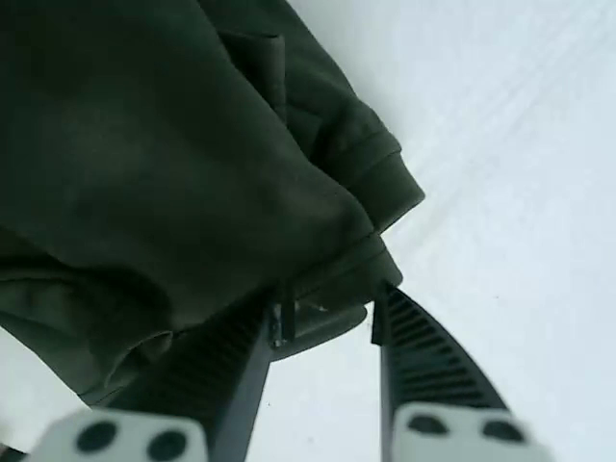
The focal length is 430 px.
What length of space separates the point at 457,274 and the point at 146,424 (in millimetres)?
138

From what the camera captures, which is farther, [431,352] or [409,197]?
[409,197]

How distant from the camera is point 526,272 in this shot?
0.180m

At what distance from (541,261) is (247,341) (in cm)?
13.2

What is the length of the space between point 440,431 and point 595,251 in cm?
13.9

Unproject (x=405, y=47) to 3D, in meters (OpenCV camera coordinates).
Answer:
(0.029, -0.061, 0.145)

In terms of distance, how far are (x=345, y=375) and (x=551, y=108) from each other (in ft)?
0.456

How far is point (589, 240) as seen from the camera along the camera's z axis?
17.3 cm

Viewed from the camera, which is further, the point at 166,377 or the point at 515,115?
the point at 515,115

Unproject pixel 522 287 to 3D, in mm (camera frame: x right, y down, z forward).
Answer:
(86, 23, 183)

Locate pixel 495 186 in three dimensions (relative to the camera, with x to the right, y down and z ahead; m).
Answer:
(0.067, -0.017, 0.165)

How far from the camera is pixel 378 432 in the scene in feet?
0.705

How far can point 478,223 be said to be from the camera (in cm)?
17.1

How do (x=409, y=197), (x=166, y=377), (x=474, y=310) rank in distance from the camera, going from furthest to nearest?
(x=474, y=310)
(x=409, y=197)
(x=166, y=377)

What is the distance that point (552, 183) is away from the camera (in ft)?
0.538

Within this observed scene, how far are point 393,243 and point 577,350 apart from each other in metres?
0.101

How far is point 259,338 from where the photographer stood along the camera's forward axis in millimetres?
105

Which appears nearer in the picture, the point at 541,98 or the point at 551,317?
the point at 541,98

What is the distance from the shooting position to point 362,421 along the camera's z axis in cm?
21.2

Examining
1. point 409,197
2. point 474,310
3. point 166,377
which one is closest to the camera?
point 166,377

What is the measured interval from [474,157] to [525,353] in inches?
3.82

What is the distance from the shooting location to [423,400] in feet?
0.271

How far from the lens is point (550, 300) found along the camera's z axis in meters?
0.185
